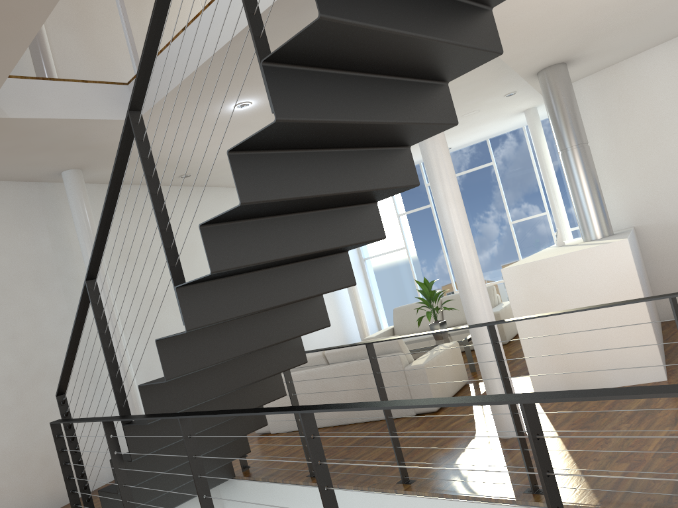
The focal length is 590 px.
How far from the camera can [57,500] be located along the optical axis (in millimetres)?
4140

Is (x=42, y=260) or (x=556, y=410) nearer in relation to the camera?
(x=556, y=410)

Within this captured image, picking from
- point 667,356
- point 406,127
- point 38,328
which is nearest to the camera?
point 406,127

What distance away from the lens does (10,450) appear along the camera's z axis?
13.0ft

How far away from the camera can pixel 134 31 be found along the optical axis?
3.84 metres

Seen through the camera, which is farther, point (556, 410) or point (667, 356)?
point (667, 356)

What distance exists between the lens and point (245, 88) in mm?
3816

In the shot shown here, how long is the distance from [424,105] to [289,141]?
562 millimetres

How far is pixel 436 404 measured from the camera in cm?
130

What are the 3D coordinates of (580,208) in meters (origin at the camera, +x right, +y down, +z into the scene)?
(1.83, -0.46, 4.45)

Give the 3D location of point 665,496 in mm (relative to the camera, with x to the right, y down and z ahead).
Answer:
(1150, 802, 2070)

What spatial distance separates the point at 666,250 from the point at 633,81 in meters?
1.42

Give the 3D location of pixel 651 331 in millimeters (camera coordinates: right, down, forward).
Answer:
(1798, 355, 3374)

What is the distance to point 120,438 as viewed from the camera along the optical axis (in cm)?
469

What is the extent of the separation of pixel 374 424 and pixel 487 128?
179 inches

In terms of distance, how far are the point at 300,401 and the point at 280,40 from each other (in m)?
2.60

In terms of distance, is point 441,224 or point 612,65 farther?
point 612,65

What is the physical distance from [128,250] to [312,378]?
6.91 feet

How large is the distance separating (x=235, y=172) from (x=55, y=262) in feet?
11.1

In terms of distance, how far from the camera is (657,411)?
9.58ft

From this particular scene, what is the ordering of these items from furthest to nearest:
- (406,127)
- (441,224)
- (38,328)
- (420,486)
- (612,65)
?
(612,65), (38,328), (441,224), (420,486), (406,127)

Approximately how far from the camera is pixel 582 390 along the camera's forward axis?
43.7 inches

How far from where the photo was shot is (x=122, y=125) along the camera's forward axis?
12.7 ft
